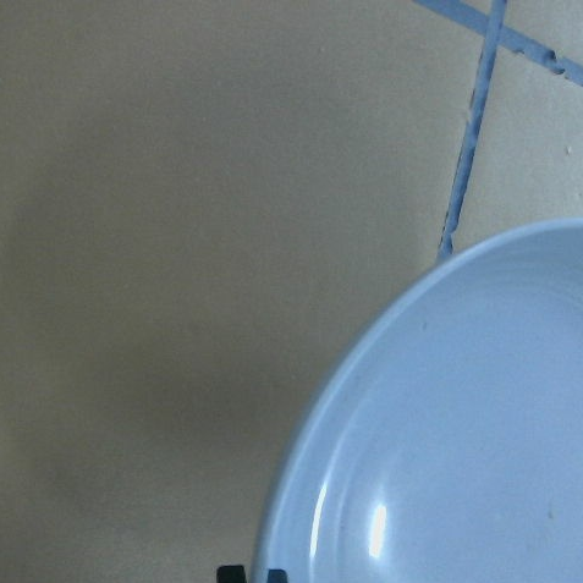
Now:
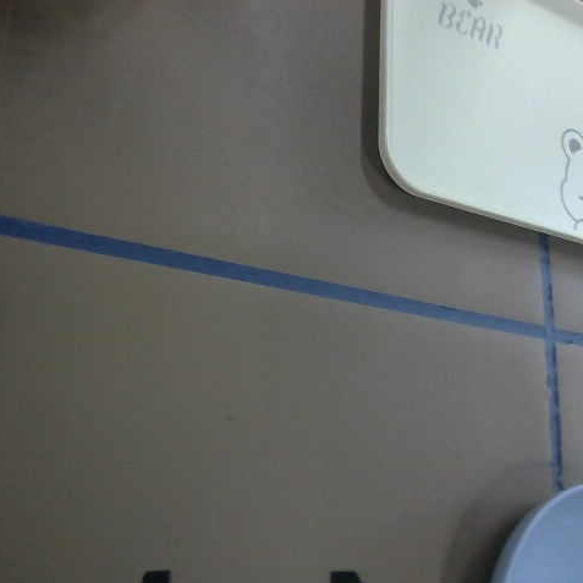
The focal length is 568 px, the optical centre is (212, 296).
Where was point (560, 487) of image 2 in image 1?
[451, 245]
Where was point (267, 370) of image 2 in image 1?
out of view
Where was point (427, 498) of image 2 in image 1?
[252, 227]
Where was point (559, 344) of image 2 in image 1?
[502, 48]
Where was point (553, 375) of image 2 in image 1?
[481, 92]
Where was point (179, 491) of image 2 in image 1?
out of view
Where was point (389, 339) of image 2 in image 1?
out of view
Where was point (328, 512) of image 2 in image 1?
[81, 221]
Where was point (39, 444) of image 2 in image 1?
out of view
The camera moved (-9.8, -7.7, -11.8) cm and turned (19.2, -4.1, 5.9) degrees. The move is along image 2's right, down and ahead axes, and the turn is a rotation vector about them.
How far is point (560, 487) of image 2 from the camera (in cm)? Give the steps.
Match in image 1: (451, 245)
Lens distortion: small
Corrected for the turn = (451, 245) rotated by (-19.2, 4.1, -5.9) degrees = (509, 411)
Parallax in y = 411 - 487 = -76 px
Pixels from centre = 411 - 296 = 115 px
Depth = (focal length × move down - pixels from centre × move ahead) / parallax = (568 × (-7.7) - 115 × (-11.8)) / (-76) = (-4373.6 - (-1357)) / (-76) = -3016.6 / (-76) = 39.7 cm
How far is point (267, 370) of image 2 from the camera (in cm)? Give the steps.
Match in image 1: out of view, so can't triangulate
Estimated depth ≈ 32.8 cm
